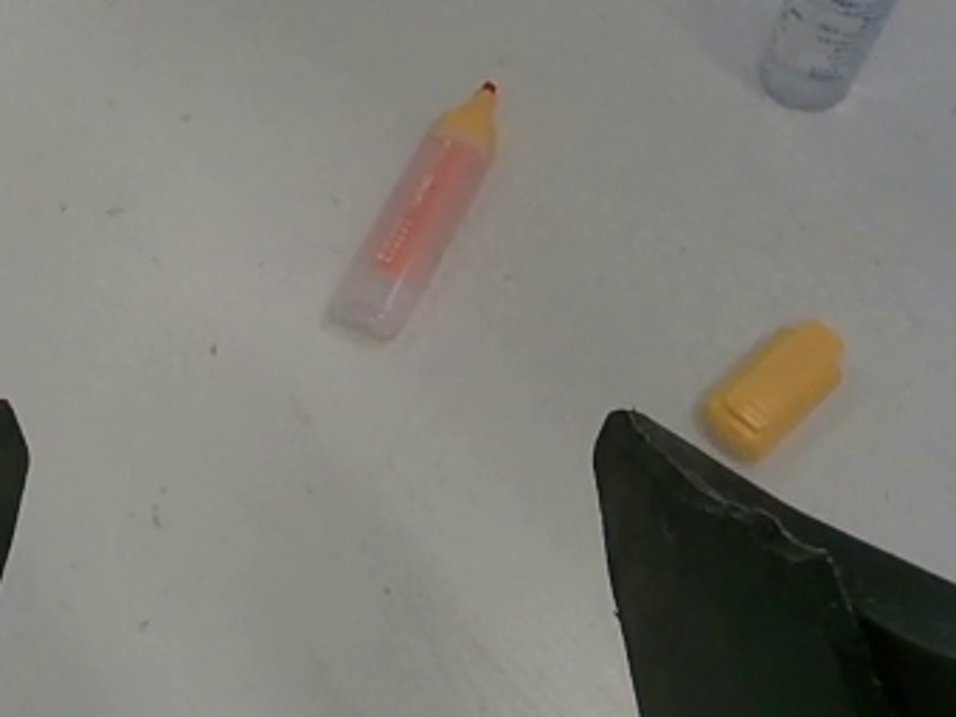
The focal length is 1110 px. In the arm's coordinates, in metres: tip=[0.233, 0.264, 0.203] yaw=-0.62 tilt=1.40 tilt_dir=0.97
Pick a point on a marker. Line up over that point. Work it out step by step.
Marker: pixel (386, 282)
Spot straight below the gripper: (380, 692)
Error right in the image ≈ 0.004 m
Error up in the image ≈ 0.124 m
Image right, in the arm's axes = (cos(yaw), sin(yaw)) = (cos(-0.62), sin(-0.62)) = (0.814, -0.581)
Image up, in the arm's axes = (-sin(yaw), cos(yaw)) = (0.581, 0.814)
Move = error right × image right + error up × image up = 0.004 × (0.814, -0.581) + 0.124 × (0.581, 0.814) = (0.075, 0.099) m
Goal = tip + move = (0.233, 0.264) + (0.075, 0.099) = (0.308, 0.363) m
Distance to move = √(0.075² + 0.099²) = 0.124 m
Already lined up (within 0.02 m)? 0.124 ≥ 0.02, so no
